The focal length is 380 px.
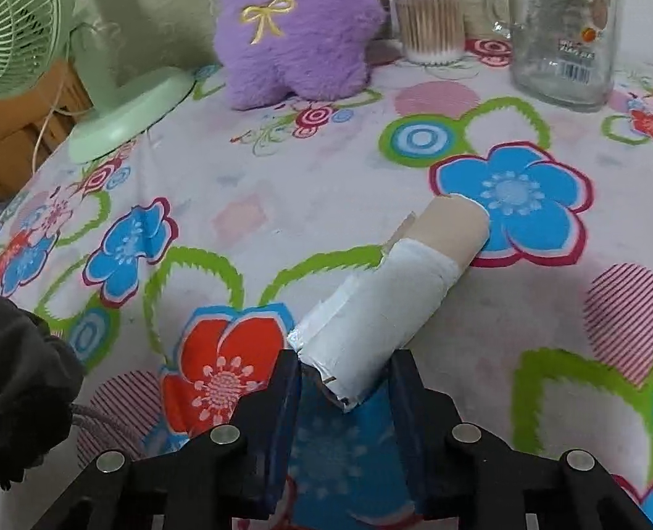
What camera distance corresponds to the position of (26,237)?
27.3cm

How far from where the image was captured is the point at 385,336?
0.118 metres

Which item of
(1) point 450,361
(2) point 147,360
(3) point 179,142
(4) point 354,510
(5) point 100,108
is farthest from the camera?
(5) point 100,108

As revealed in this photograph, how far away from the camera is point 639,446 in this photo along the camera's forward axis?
0.274ft

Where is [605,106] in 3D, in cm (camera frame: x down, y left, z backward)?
(-11.1, -19.2, -19.5)

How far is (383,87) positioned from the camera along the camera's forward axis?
25.7cm

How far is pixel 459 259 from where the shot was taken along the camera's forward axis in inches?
5.27

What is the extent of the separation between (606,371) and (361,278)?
97 millimetres

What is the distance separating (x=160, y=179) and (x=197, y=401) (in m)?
0.177

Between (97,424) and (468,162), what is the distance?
0.736ft

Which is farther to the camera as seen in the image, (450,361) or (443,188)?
(443,188)

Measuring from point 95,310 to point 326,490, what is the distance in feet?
0.522

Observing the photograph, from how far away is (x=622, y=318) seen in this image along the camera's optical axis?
11.3 cm

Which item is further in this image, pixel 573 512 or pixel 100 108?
pixel 100 108

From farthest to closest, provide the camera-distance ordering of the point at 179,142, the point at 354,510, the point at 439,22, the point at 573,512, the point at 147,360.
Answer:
the point at 179,142 > the point at 439,22 > the point at 147,360 > the point at 354,510 > the point at 573,512

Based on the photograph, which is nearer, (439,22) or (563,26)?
(563,26)

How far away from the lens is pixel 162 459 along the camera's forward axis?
0.239ft

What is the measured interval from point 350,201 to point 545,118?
0.458 feet

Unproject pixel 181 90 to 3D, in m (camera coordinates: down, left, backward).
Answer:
(-0.185, 0.156, -0.354)

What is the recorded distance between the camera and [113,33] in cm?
39.0

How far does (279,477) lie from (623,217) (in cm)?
17.9

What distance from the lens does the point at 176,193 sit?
0.235 metres

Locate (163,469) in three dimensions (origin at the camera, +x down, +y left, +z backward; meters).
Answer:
(0.045, 0.037, -0.070)
